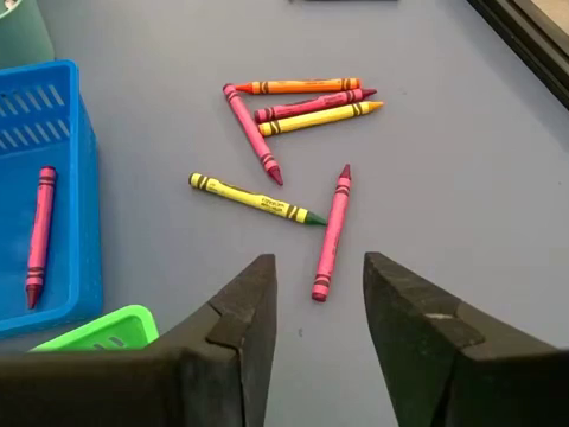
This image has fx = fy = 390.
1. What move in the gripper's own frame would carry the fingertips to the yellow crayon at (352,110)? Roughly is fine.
Right by 4 cm, up by 3 cm, forward by 18 cm
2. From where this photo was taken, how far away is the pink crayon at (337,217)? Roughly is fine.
23 cm
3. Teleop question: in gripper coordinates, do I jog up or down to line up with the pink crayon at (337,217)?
Down
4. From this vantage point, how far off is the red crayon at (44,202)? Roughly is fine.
23 cm
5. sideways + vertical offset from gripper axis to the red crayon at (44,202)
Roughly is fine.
Left by 16 cm, down by 2 cm
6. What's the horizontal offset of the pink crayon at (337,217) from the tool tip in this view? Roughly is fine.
Right by 2 cm
